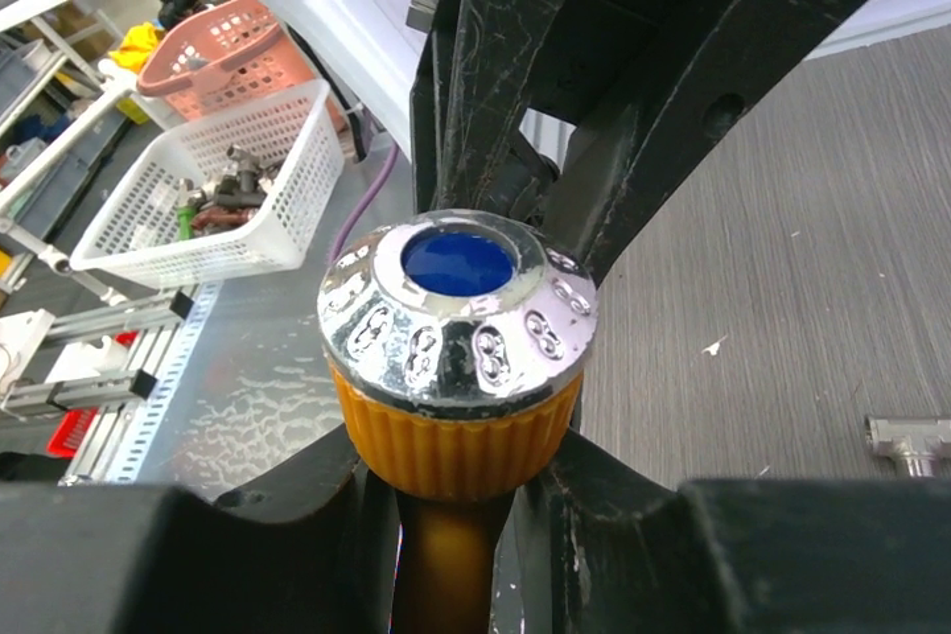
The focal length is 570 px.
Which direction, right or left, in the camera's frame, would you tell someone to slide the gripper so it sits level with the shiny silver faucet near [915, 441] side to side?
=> right
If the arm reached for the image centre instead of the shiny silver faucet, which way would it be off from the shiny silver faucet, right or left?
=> left
